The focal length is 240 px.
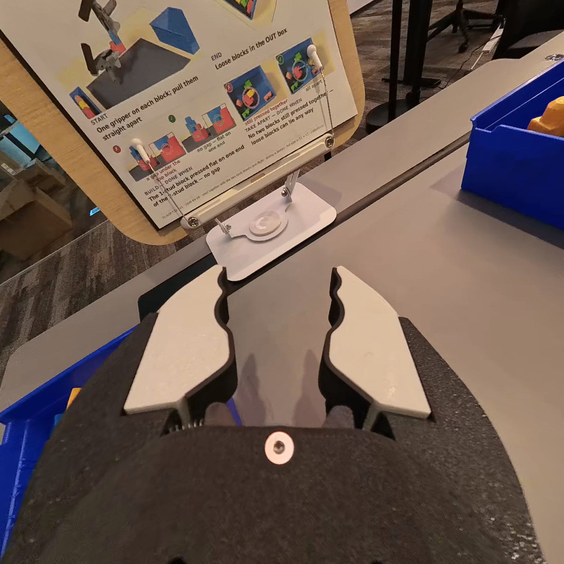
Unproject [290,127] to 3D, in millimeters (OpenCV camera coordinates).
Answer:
(11, -182, 279)

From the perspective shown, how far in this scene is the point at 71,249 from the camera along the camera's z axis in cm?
226.6

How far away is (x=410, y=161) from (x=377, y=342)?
47.9cm

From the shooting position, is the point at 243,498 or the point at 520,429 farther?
the point at 520,429

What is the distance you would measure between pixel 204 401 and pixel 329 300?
273 mm

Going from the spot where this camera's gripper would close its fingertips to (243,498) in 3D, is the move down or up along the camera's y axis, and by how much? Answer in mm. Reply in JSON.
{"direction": "down", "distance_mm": 47}

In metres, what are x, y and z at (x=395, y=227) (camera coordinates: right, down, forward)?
(0.173, -0.083, 0.362)

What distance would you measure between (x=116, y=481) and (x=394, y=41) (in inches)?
85.12

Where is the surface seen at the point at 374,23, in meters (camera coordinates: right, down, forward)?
(1.304, -3.638, 3.329)

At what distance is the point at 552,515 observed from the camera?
174 millimetres

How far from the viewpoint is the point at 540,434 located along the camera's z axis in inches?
7.82

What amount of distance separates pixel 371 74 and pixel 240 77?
10.034 ft

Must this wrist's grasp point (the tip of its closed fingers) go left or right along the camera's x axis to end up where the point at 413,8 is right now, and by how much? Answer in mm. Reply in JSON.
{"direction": "right", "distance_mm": 943}

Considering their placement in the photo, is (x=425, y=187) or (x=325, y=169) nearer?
(x=425, y=187)

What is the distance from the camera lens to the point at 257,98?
0.852ft

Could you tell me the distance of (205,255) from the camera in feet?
1.49

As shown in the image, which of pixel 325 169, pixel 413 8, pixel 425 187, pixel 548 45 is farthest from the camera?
pixel 413 8

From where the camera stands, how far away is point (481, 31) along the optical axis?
2185mm

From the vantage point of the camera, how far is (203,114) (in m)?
0.25

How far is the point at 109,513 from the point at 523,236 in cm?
43.0

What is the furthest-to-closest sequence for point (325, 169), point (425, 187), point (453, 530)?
point (325, 169) > point (425, 187) > point (453, 530)

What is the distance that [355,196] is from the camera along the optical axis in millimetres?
428

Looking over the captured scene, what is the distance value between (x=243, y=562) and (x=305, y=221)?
16.41 inches

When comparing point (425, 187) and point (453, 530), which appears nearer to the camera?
point (453, 530)

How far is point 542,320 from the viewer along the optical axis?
0.24 metres

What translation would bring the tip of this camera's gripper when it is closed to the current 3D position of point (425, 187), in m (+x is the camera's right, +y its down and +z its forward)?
(0.237, -0.148, 0.245)

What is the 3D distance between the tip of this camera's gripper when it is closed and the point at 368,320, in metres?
0.07
